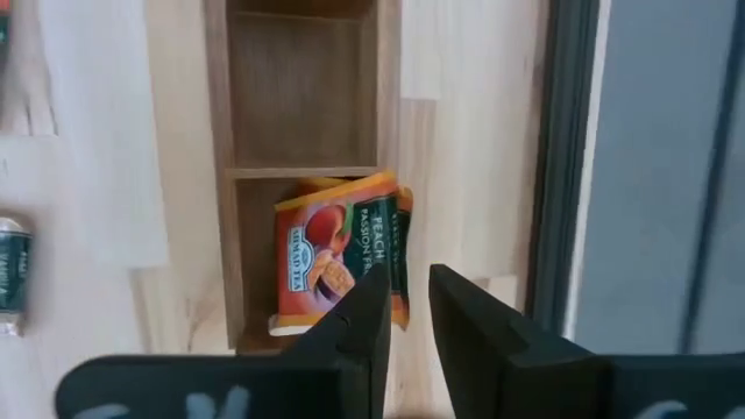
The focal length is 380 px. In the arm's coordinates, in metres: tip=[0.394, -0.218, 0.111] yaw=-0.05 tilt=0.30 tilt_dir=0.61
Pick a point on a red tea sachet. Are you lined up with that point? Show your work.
Red tea sachet: pixel (338, 258)
Spot straight below the gripper: (364, 230)
Gap right in the picture ≈ -0.011 m
Gap up in the picture ≈ -0.015 m
Picture right, in the arm's axes = (cos(yaw), sin(yaw)) = (cos(-0.05), sin(-0.05)) = (0.999, -0.050)
Picture up, in the arm's axes = (-sin(yaw), cos(yaw)) = (0.050, 0.999)
Move = gap right · picture right + gap up · picture up = -0.011 · (0.999, -0.050) + (-0.015) · (0.050, 0.999) = (-0.012, -0.014) m
Target = tip + move = (0.394, -0.218) + (-0.012, -0.014) = (0.382, -0.232) m
Distance to move = √((-0.012)² + (-0.014)²) = 0.018 m
Lined up (within 0.02 m)? 0.018 < 0.02, so yes
